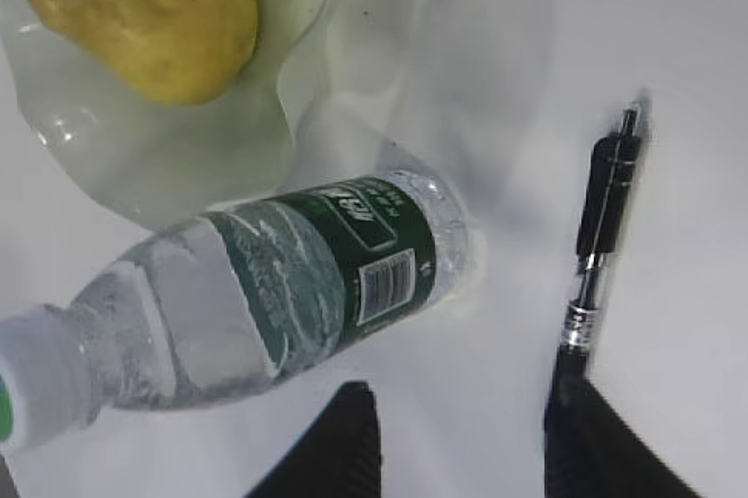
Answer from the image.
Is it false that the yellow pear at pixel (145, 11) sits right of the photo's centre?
yes
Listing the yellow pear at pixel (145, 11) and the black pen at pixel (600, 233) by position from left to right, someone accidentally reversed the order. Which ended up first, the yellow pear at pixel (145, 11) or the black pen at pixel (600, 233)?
the black pen
